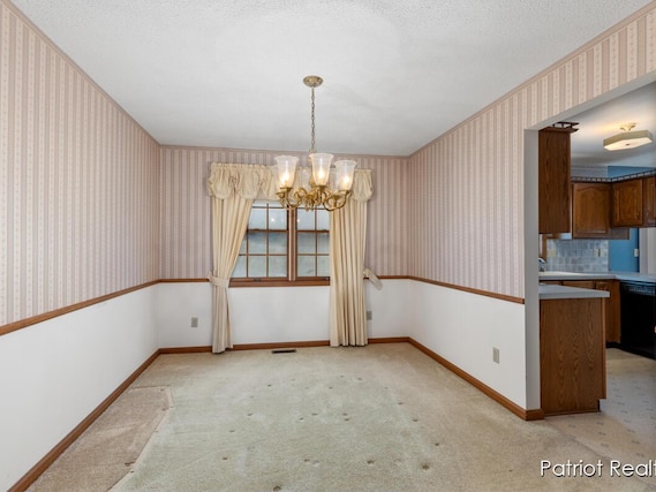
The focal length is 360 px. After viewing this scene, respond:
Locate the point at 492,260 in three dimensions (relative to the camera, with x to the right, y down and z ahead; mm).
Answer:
(1509, 138, 3336)

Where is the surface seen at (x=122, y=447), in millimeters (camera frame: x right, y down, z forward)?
(-1385, 1361, 2376)

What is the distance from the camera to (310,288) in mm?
4893

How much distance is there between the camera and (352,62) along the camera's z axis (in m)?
2.51

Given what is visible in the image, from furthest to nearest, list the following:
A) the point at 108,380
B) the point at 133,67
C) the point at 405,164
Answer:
the point at 405,164 > the point at 108,380 > the point at 133,67

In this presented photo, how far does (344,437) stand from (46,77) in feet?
9.99

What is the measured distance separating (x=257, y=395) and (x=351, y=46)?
291 centimetres

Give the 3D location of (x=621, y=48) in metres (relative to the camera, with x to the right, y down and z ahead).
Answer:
(1.70, -1.14, 2.13)

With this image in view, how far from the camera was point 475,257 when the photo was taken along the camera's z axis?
3612mm

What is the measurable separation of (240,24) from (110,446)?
2837 mm

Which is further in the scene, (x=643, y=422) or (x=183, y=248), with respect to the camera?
(x=183, y=248)

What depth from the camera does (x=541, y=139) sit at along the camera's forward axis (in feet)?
10.1

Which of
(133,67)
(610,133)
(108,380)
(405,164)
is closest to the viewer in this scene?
(133,67)

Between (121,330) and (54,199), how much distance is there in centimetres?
152

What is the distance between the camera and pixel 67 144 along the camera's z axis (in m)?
2.37

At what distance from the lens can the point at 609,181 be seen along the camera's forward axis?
5341 mm

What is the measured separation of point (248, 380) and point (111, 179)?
2.29m

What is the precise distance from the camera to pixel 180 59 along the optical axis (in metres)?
2.44

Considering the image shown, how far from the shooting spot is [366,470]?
7.13ft

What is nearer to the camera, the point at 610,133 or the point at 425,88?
the point at 425,88

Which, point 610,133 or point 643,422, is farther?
point 610,133

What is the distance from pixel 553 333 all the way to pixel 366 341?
2363mm

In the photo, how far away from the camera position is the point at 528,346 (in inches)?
115
